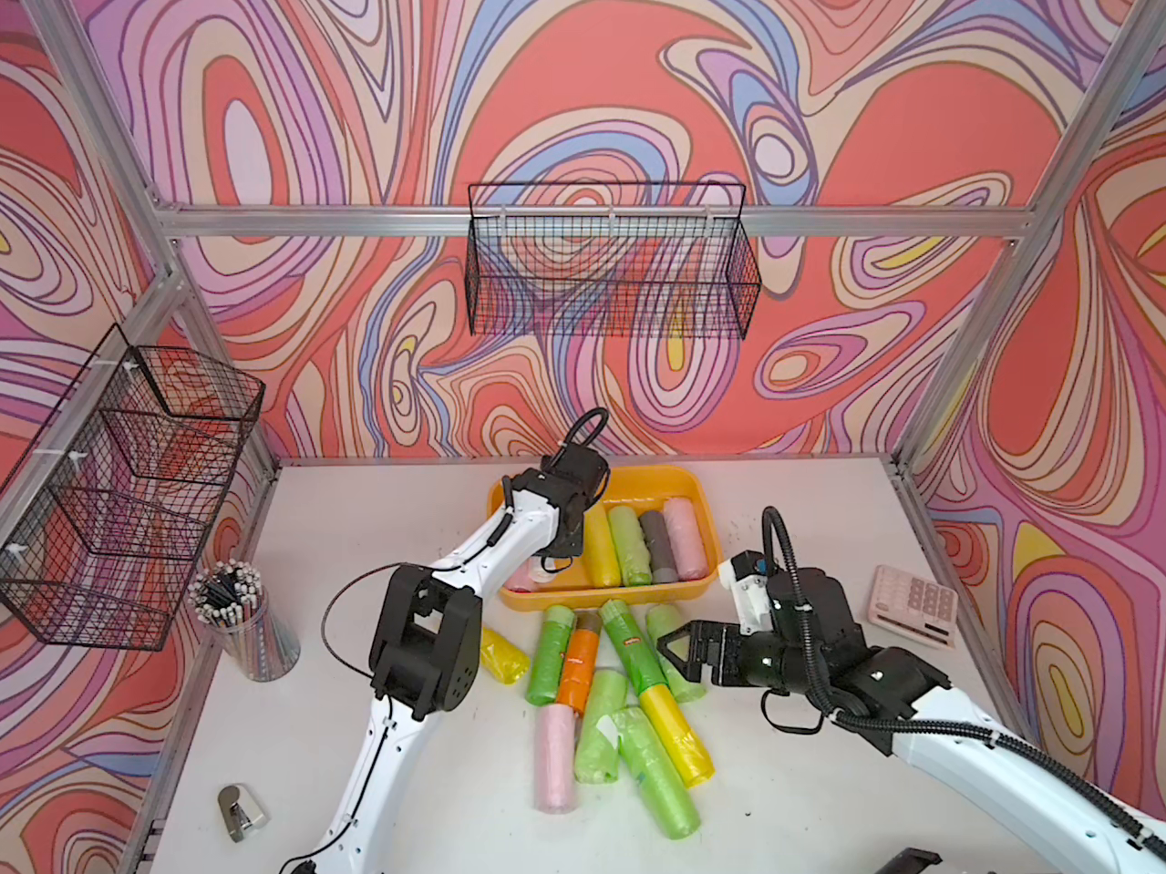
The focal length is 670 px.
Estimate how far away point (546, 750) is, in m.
0.848
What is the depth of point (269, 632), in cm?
89.5
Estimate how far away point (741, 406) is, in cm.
118.7
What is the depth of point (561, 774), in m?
0.826
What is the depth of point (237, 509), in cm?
116.7
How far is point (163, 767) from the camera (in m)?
0.916
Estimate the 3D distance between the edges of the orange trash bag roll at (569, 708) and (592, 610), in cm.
14.5
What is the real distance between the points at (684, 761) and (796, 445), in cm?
67.0
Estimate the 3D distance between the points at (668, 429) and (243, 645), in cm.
78.1
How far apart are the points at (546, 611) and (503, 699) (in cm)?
14.7
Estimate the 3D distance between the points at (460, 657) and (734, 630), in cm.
28.9
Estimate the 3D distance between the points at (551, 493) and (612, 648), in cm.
30.9
